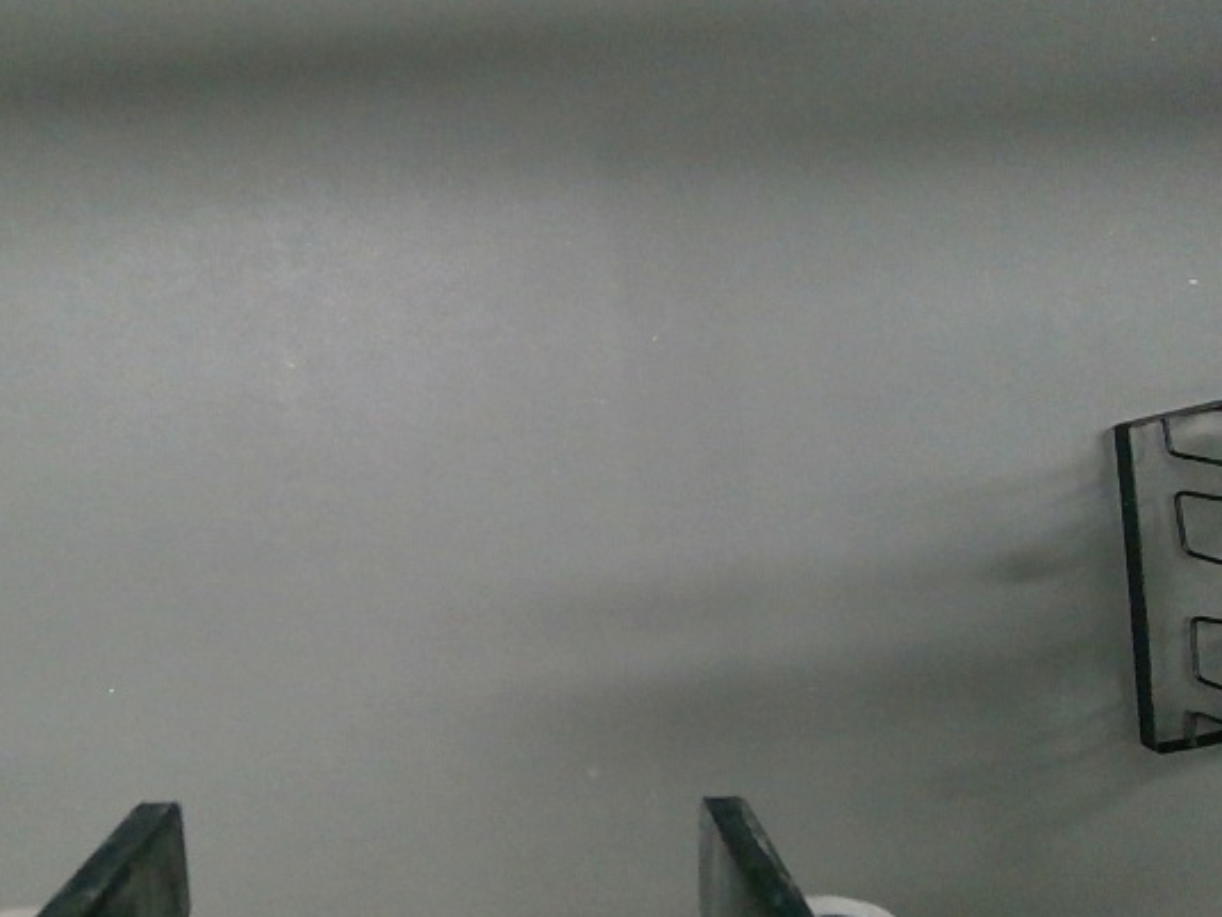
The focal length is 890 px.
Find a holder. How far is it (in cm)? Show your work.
Position in the image: (1170, 585)
Opposite edges: (1165, 415), (1165, 752)
Size in pixels = 752 - 415 = 337 px
Real size ~ 22.7 cm
Depth = focal length * real size / size in pixels = 890 * 22.7 / 337 = 59.9 cm
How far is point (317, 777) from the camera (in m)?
0.589
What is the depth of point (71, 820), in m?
0.591
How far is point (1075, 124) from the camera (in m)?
0.542
